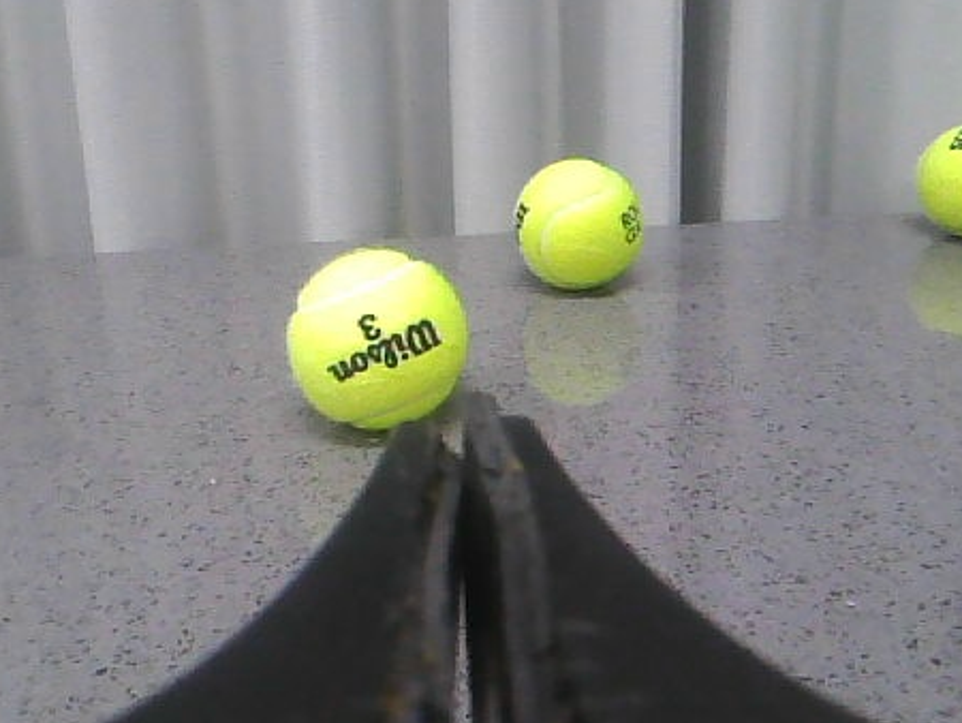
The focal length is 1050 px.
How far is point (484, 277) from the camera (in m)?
0.591
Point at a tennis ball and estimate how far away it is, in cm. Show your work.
Pixel: (377, 339)
Endpoints: (290, 366), (463, 308)
Size in the image = sqrt((463 - 290)^2 + (366 - 308)^2) = 182 px
Real size ≈ 6.8 cm
Depth = focal length * real size / size in the image = 1050 * 6.8 / 182 = 39.2 cm
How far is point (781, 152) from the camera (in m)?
0.688
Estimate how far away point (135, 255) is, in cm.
67.0
